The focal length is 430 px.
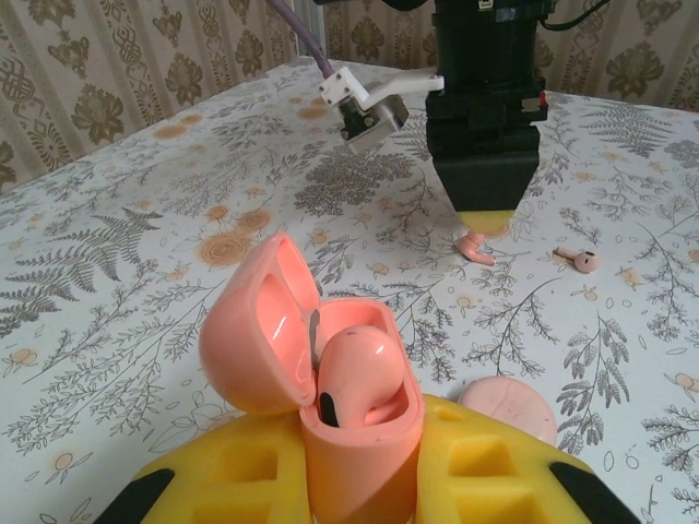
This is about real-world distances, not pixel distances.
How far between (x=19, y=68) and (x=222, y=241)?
1.048ft

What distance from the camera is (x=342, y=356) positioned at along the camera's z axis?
0.07m

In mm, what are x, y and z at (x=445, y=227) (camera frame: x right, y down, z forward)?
(78, -30, 363)

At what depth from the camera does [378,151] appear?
1.552 feet

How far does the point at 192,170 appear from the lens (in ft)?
1.50

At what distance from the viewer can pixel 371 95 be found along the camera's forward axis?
0.27 m

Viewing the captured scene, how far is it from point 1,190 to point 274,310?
0.55 m

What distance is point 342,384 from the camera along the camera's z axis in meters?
0.07

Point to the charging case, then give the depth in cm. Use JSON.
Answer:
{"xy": [360, 459], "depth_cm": 6.3}

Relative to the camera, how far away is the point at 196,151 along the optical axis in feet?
1.61

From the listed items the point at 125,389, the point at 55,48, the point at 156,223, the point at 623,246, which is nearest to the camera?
the point at 125,389

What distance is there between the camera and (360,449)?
0.06 metres

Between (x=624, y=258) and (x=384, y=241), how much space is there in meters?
0.18

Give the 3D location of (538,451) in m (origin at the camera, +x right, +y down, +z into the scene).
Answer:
(0.028, 0.029, 0.064)

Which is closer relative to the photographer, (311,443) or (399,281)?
(311,443)

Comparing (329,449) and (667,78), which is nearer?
(329,449)

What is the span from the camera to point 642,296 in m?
0.29

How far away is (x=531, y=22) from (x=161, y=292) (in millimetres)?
297
